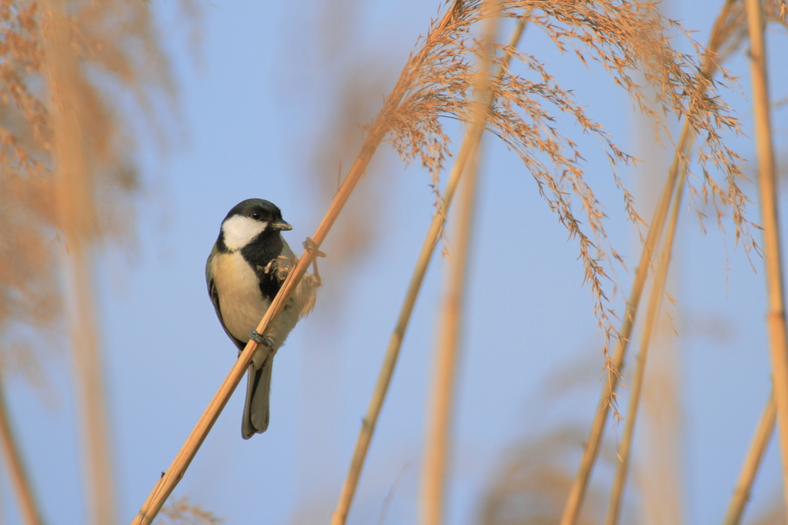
Question: How much jaw opening does the small bird perched require?
1. 5.8 centimetres 2. 1.6 centimetres 3. 3.8 centimetres 4. 2.5 centimetres
Answer: 1

Question: What size is the small bird perched along its longest edge?
1. 41.9 centimetres 2. 23.1 centimetres 3. 12.8 centimetres
Answer: 3

